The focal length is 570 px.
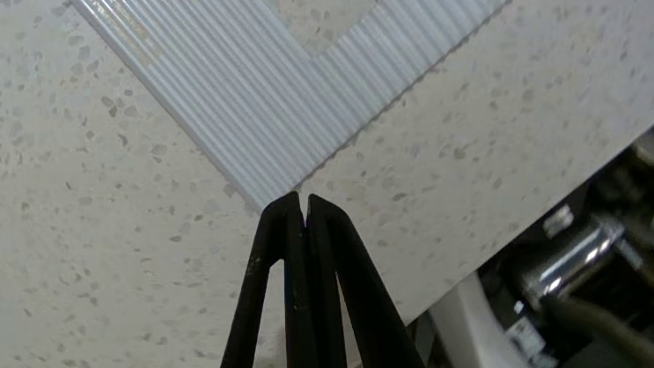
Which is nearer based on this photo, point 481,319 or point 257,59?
point 257,59

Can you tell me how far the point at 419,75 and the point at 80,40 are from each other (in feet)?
0.378

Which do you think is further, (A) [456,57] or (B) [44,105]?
(A) [456,57]

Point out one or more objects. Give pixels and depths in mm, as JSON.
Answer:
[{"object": "white ribbed plate", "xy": [254, 69], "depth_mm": 198}]

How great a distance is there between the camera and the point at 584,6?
0.218 m

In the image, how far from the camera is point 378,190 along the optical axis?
0.679 ft

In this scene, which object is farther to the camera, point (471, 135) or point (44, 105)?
point (471, 135)

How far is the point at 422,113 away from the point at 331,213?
0.098 metres

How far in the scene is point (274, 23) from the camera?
0.654ft

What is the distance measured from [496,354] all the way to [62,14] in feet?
2.603

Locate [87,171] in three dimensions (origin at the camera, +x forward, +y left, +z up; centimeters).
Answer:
(18.9, 8.1, 0.5)

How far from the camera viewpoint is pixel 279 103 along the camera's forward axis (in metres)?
0.200

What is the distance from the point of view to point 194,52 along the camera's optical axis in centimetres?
19.5

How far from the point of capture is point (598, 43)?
21.9cm

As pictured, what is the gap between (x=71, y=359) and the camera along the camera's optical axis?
186mm

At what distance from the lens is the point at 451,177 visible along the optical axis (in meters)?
0.211

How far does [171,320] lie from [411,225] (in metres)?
0.091

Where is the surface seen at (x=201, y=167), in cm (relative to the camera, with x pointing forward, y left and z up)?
(19.5, 4.3, 0.5)
